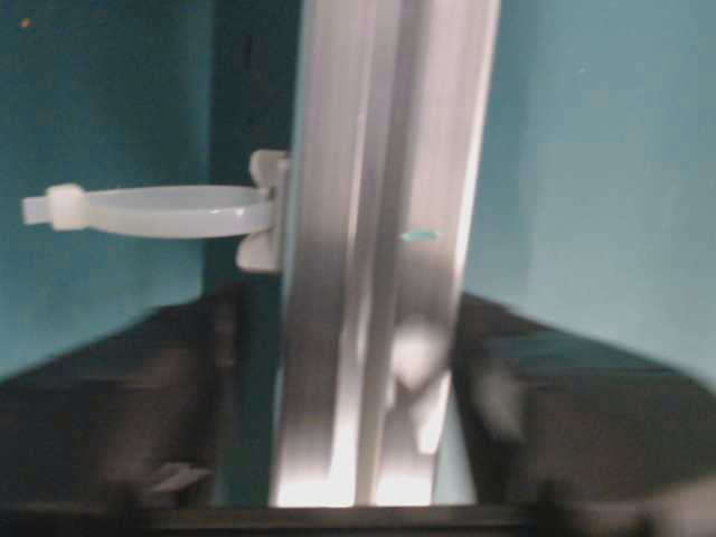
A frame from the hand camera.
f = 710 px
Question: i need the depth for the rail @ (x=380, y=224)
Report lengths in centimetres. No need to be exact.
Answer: 12 centimetres, roughly.

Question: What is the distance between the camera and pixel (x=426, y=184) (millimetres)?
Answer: That's 118 millimetres.

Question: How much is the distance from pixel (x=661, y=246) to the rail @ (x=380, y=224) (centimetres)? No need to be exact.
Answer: Close to 8 centimetres.

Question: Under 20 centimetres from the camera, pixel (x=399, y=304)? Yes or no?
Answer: yes

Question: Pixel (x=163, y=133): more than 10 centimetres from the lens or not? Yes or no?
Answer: yes

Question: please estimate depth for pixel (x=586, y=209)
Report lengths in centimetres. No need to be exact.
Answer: Roughly 16 centimetres.

